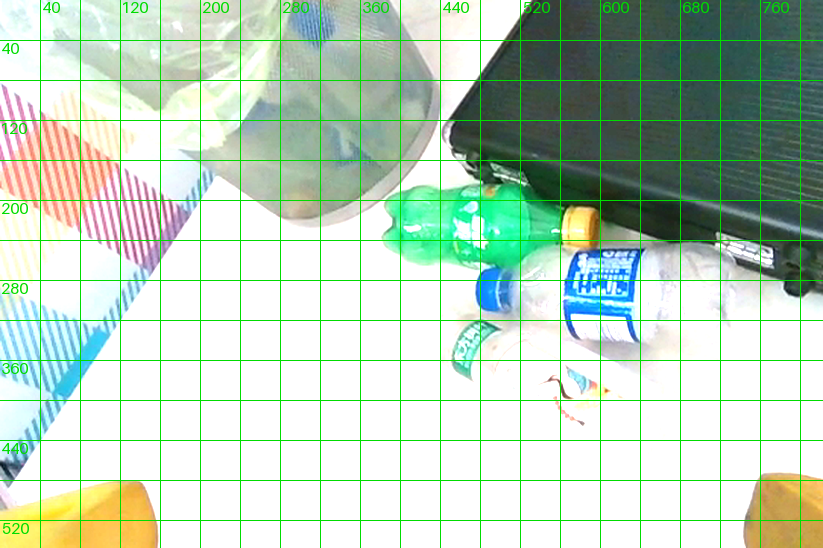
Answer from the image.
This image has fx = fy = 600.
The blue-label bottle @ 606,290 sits 0.34 meters from the camera.
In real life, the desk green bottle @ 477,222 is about 0.16 meters long.
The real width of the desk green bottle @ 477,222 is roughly 0.06 meters.
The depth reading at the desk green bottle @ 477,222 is 0.40 meters.
